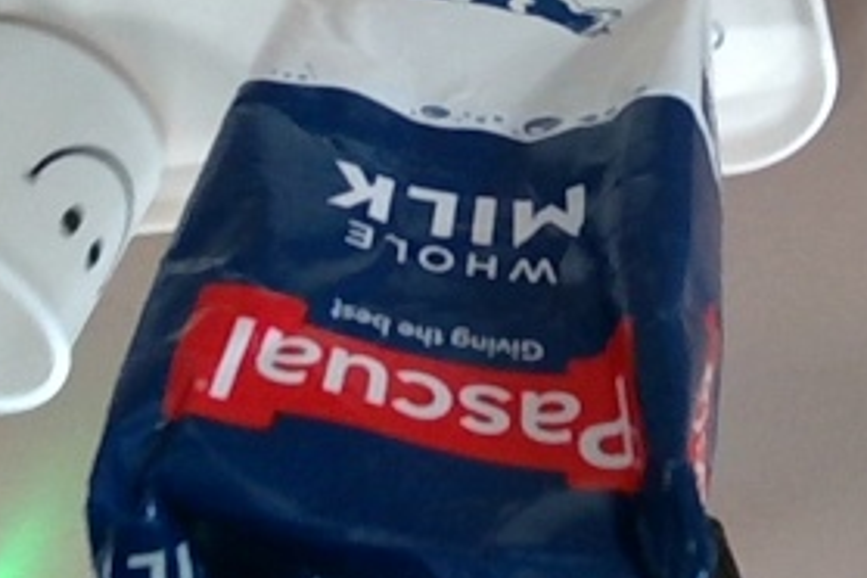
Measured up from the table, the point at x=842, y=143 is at zero centimetres.
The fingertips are nineteen centimetres off the table.
